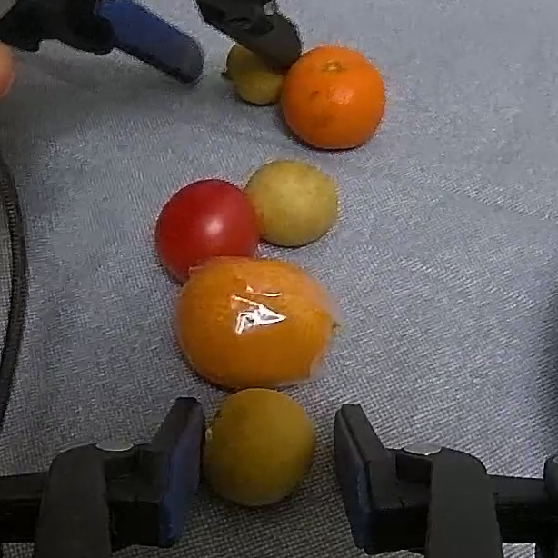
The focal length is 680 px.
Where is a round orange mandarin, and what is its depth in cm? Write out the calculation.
Pixel: (333, 95)
Edges: (321, 150), (345, 46)
Apparent span = sqrt((345 - 321)**2 + (150 - 46)**2) = 107 px
Actual span ~ 3.9 cm
Distance = focal length * actual span / apparent span = 680 * 3.9 / 107 = 24.8 cm
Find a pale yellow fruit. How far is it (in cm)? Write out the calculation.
Pixel: (292, 202)
Edges: (279, 160), (310, 243)
Apparent span = sqrt((310 - 279)**2 + (243 - 160)**2) = 89 px
Actual span ~ 2.7 cm
Distance = focal length * actual span / apparent span = 680 * 2.7 / 89 = 20.6 cm
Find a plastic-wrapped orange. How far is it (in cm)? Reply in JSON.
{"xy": [252, 320], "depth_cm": 16.6}
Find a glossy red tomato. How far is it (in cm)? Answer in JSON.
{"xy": [205, 228], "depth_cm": 19.3}
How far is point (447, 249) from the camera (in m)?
0.211
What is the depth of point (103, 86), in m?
0.271
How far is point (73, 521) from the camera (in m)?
0.075
